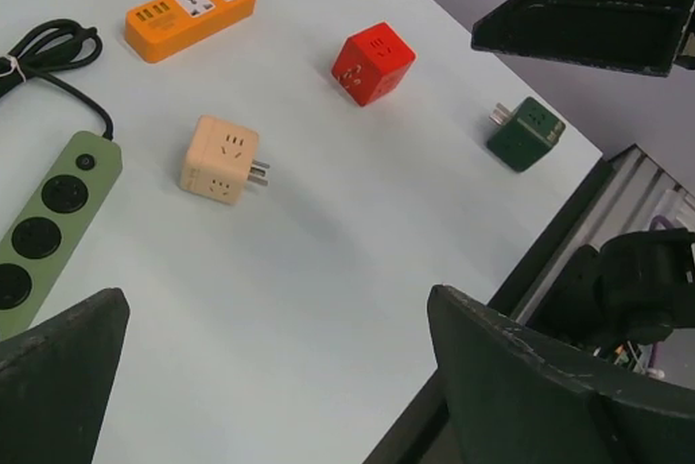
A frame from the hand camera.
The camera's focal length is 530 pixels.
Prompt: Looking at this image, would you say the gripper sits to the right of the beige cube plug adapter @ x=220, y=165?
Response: Yep.

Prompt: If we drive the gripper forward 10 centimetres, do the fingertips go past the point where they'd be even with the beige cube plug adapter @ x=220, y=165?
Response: Nope.

